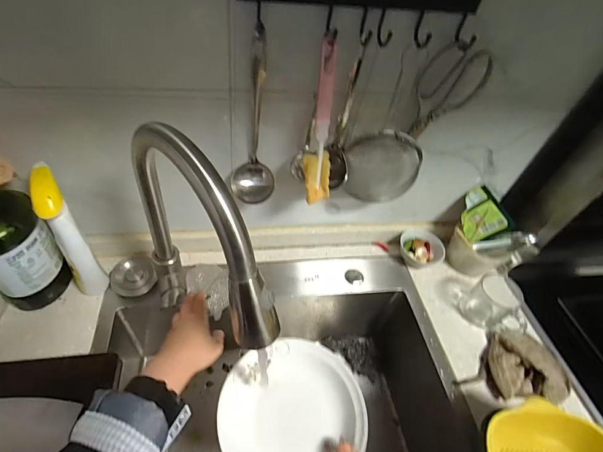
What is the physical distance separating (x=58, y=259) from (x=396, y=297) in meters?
0.617

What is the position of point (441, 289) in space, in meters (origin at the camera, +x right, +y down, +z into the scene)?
(0.277, 0.124, 0.713)

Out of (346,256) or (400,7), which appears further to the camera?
(346,256)

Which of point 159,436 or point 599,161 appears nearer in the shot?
point 159,436

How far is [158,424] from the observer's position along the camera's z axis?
12.69 inches

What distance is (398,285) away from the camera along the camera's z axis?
27.58 inches

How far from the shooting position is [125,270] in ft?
2.002

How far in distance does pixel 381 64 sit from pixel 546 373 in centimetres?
53.7

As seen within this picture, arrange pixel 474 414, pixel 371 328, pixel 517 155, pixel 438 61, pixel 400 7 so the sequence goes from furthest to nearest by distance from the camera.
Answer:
pixel 371 328 → pixel 517 155 → pixel 474 414 → pixel 438 61 → pixel 400 7

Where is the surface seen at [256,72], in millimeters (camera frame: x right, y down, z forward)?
(-59, -201, 434)

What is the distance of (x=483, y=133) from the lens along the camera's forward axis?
1.970ft

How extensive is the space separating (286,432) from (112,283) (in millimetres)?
380

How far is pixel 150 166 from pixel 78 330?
1.084 feet

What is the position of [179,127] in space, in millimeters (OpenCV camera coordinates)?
(-219, -178, 592)

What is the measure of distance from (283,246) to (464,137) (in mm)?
391

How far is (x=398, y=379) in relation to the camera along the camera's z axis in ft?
2.352

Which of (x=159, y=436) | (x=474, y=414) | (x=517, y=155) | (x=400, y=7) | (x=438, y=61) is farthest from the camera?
(x=517, y=155)

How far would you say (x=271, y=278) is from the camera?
2.299ft

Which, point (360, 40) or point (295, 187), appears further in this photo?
point (295, 187)

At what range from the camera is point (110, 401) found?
32.7 cm

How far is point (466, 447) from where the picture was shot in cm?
55.4

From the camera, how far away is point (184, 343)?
16.39 inches

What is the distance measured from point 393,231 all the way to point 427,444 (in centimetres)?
38.4
